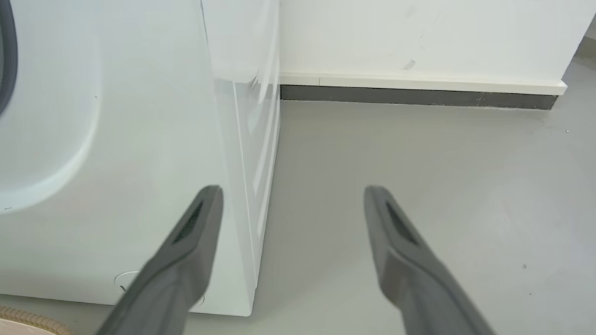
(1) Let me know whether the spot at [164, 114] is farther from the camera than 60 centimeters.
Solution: No.
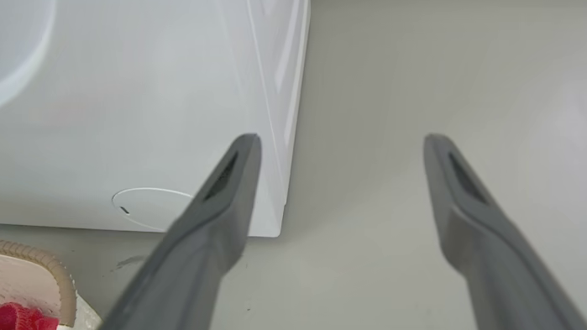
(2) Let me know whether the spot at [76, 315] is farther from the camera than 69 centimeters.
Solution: No.
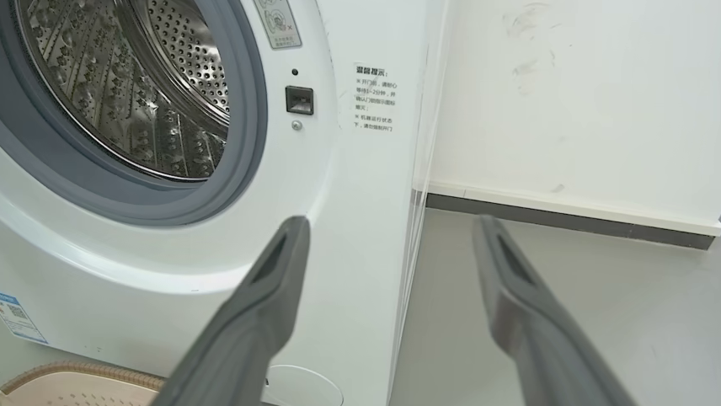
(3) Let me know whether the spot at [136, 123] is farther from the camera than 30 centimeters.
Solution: Yes.
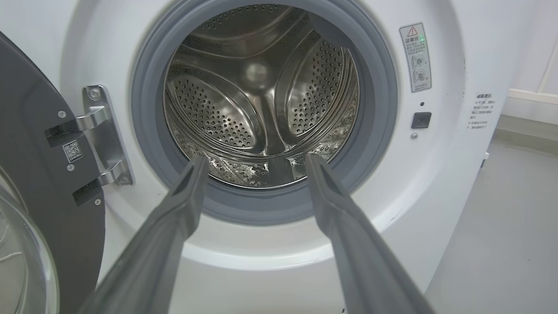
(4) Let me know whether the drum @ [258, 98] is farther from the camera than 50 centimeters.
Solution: Yes.
